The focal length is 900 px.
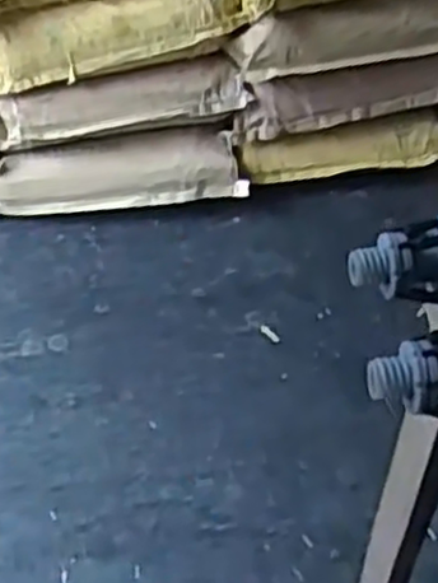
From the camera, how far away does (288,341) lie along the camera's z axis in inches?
52.05

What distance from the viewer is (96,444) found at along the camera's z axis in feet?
3.896

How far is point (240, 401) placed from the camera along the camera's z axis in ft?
4.127

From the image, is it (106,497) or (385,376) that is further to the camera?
(106,497)

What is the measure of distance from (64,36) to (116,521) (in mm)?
675

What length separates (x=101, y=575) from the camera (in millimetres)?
1069

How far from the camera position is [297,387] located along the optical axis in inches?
50.01

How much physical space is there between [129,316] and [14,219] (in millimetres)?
271

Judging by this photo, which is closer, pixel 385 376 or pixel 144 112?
pixel 385 376

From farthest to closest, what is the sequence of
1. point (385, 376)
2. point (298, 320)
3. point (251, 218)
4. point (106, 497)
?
point (251, 218), point (298, 320), point (106, 497), point (385, 376)

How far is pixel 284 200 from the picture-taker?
1.505 m

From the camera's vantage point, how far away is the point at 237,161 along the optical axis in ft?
4.763

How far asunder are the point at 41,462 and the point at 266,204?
58.4 centimetres

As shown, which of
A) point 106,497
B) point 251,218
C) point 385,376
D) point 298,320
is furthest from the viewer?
point 251,218

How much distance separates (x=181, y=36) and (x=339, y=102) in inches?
10.89

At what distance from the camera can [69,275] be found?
1.399 meters

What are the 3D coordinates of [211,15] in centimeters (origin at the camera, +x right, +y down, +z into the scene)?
(-1.0, -39.6, 128.5)

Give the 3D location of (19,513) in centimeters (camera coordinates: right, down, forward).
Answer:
(-24.9, 27.8, 112.1)

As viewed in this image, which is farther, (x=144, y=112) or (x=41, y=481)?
(x=144, y=112)

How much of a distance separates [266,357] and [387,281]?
0.972 metres

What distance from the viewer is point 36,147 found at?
4.530 feet

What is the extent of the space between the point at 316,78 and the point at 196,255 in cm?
32.6

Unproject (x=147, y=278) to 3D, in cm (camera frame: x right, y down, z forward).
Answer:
(-11.2, -2.1, 139.8)
